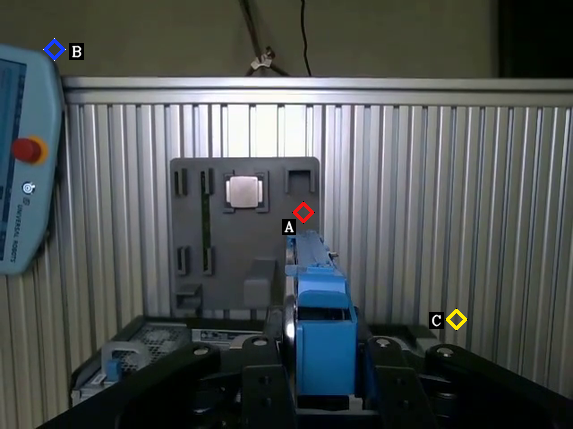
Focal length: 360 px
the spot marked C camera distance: 50.7 centimetres
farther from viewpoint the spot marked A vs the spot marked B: the spot marked B
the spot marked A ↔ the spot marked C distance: 27.1 centimetres
